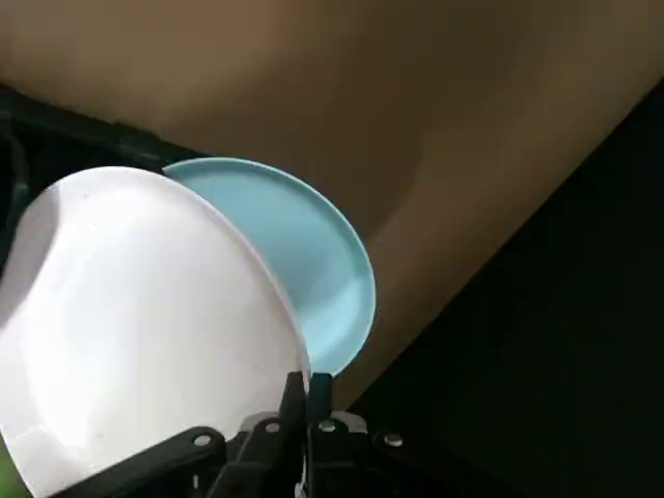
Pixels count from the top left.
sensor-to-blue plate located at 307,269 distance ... 280 mm
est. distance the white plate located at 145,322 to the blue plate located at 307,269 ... 121 mm
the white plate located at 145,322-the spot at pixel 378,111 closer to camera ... the white plate located at 145,322
